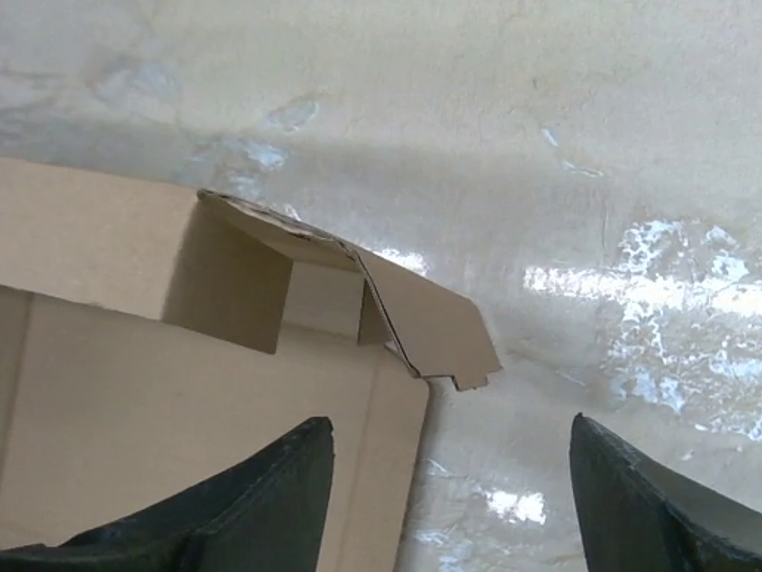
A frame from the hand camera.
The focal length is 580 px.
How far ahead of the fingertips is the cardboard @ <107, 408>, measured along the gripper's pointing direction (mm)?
The fingertips would draw level with the cardboard @ <107, 408> after a forward move of 81 mm.

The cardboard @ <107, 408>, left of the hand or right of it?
Relative to the gripper, the cardboard @ <107, 408> is on the left.

